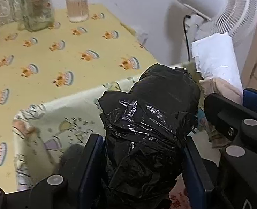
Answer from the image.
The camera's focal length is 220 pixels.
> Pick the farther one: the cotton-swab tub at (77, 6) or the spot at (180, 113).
the cotton-swab tub at (77, 6)
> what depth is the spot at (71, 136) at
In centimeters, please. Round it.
19 cm
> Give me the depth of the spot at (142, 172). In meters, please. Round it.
0.09 m
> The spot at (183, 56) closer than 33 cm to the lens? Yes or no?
no
